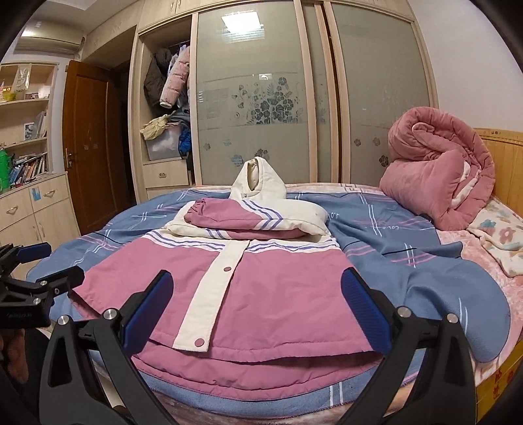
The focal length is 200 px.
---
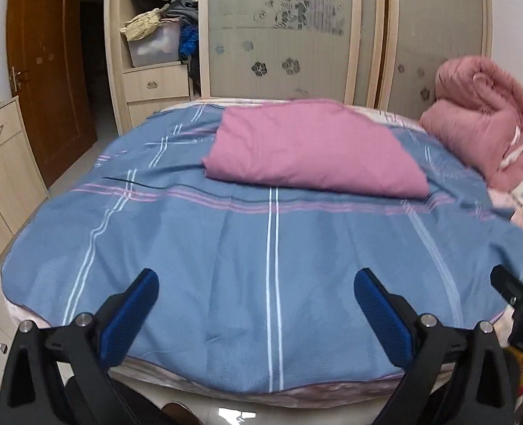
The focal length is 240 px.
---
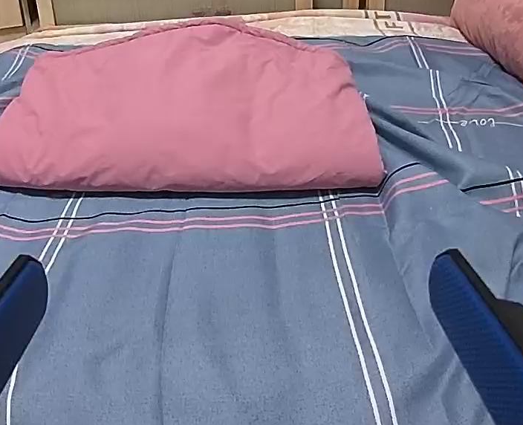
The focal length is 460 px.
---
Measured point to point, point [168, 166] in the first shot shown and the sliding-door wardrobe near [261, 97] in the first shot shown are thirty-four inches apart.
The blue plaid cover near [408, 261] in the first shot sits fourteen inches from the camera.
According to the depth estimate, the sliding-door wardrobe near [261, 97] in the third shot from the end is forty-four inches from the camera.
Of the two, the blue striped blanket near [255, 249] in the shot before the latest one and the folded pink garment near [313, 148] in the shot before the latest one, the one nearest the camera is the blue striped blanket.
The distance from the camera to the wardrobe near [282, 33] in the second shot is thirty-seven inches.
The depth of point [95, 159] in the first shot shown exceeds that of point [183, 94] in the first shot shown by twelve inches.
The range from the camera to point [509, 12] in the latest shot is thirty-one inches.
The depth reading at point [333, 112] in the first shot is forty-four inches.
